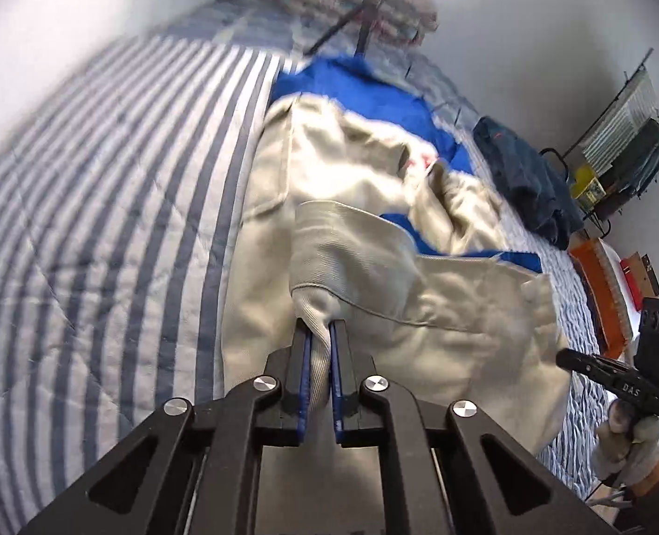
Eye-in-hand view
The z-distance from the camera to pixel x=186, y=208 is 183 mm.
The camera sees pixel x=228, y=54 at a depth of 322 mm.
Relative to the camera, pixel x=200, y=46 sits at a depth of 308 mm.
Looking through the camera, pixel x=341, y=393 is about 77 mm away.
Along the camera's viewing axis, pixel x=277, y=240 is 164 mm out.
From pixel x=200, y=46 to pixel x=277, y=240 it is 386 mm.
